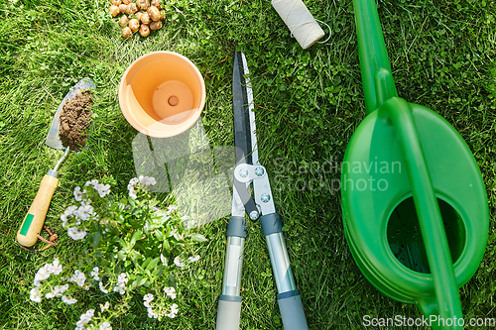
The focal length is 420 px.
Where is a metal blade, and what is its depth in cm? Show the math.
Position in the image: (241, 135)
Endpoints: (239, 54), (247, 212)
Span in pixels = √((247 - 239)² + (212 - 54)²) = 158 px
Physical span ≈ 27.7 cm
Depth = focal length × physical span / span in pixels = 420 × 27.7 / 158 = 73.6 cm
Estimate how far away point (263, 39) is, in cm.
76.0
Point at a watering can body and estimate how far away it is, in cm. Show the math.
Position in the image: (395, 205)
Endpoints: (397, 98), (425, 312)
Span in pixels = √((425 - 397)² + (312 - 98)²) = 216 px
Physical span ≈ 30.5 cm
Depth = focal length × physical span / span in pixels = 420 × 30.5 / 216 = 59.3 cm
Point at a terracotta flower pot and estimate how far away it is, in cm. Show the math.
Position in the image: (162, 94)
Endpoints: (122, 112), (201, 76)
Span in pixels = √((201 - 122)² + (112 - 76)²) = 87 px
Physical span ≈ 15.1 cm
Depth = focal length × physical span / span in pixels = 420 × 15.1 / 87 = 72.9 cm
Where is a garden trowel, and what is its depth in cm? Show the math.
Position in the image: (49, 179)
Endpoints: (27, 249), (80, 80)
Span in pixels = √((80 - 27)² + (249 - 80)²) = 177 px
Physical span ≈ 32.2 cm
Depth = focal length × physical span / span in pixels = 420 × 32.2 / 177 = 76.4 cm
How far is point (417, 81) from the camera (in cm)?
74.3
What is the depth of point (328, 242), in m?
0.74
